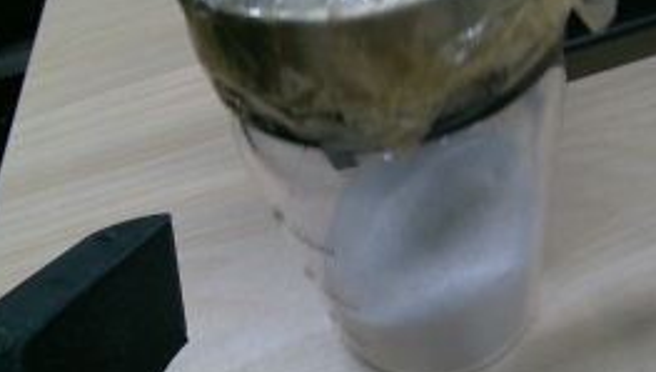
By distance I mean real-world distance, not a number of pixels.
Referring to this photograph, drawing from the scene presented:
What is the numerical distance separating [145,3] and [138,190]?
17.3cm

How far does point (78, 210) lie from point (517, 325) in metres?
0.19

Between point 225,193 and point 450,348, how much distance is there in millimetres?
121

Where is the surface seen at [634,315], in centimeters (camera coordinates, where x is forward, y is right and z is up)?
(15.2, 9.3, -3.9)

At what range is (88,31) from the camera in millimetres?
355

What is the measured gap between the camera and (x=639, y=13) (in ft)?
0.73

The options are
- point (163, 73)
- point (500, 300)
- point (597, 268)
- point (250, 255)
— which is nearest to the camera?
point (500, 300)

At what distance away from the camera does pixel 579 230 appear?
0.576ft

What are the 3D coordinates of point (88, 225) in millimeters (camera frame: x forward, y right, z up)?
(238, -99, -17)

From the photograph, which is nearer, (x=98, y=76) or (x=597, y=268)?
(x=597, y=268)

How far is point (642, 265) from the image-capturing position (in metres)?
0.16

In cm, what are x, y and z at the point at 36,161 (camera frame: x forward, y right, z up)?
(27.6, -13.8, 1.2)

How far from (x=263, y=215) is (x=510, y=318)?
107mm

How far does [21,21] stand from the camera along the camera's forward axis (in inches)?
60.75

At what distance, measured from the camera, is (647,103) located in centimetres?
20.7

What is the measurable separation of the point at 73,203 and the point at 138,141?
4.1 centimetres

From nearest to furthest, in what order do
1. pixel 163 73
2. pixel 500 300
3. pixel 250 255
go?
pixel 500 300
pixel 250 255
pixel 163 73

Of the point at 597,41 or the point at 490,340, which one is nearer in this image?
the point at 490,340

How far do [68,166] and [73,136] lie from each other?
0.02m

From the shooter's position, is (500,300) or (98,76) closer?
(500,300)

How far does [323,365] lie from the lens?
6.62 inches

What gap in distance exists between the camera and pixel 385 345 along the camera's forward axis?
146 millimetres

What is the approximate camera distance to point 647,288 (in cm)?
15.7
